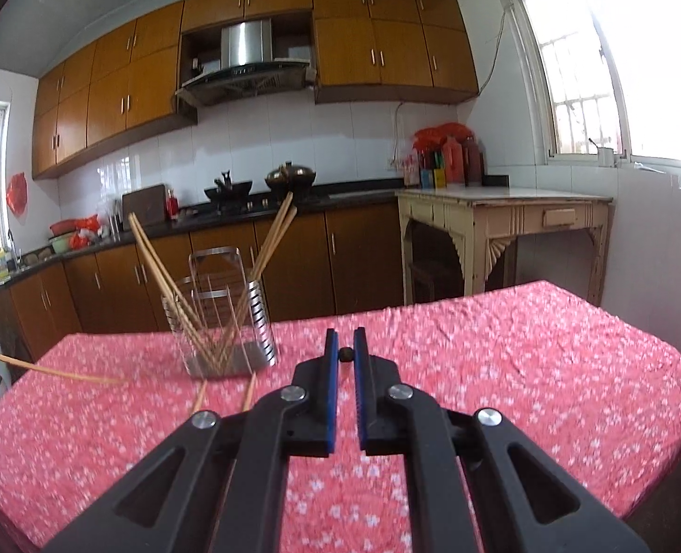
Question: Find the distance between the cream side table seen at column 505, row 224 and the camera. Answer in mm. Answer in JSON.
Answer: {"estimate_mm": 749}

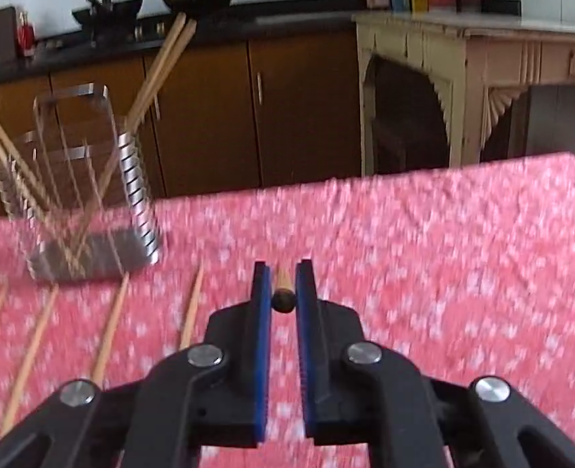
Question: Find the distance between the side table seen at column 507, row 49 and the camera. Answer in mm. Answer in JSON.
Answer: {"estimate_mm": 669}

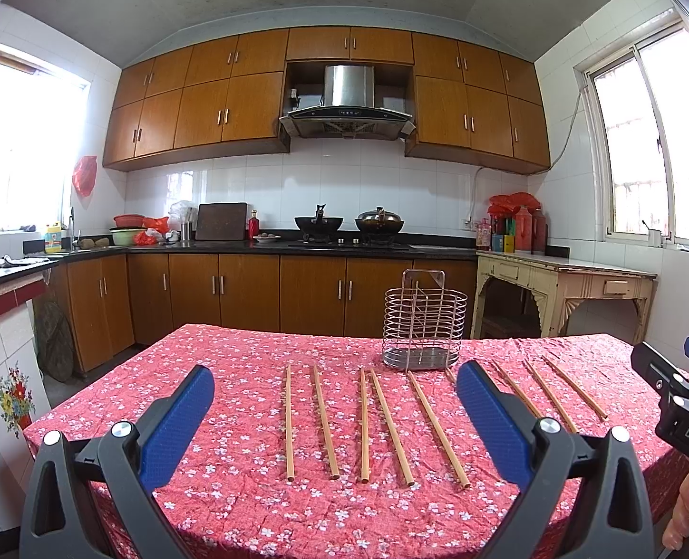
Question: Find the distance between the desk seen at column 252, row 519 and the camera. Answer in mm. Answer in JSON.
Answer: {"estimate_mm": 171}

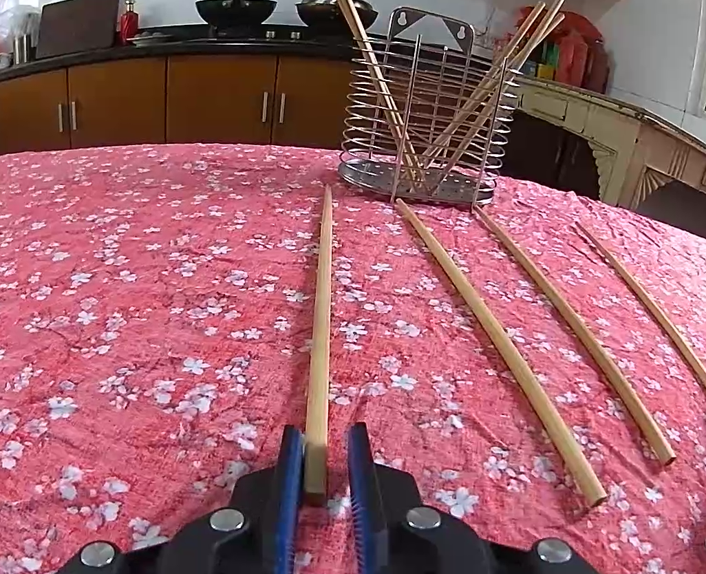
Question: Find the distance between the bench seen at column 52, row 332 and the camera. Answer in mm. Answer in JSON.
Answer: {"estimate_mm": 149}

